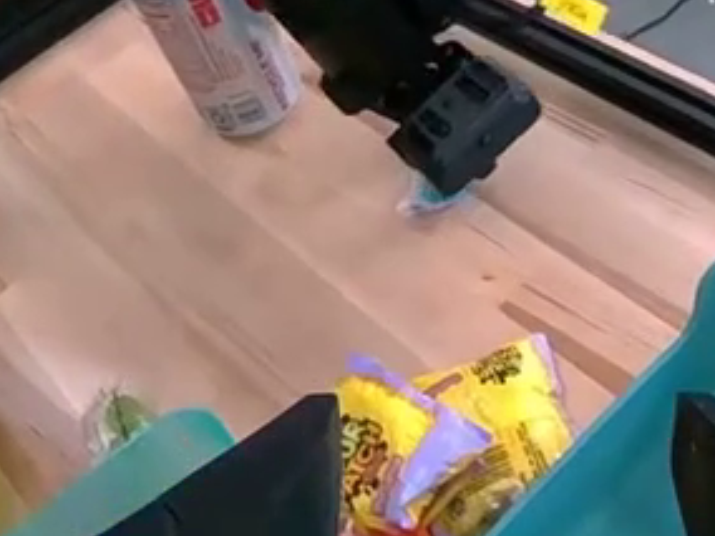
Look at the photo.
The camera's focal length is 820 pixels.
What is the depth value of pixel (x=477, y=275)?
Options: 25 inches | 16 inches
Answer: 16 inches
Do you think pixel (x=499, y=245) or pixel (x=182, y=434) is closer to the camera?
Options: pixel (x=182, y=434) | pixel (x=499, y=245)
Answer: pixel (x=182, y=434)
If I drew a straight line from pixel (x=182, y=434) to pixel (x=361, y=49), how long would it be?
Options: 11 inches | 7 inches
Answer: 7 inches
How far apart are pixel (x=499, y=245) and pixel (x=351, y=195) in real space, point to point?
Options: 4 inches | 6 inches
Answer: 4 inches
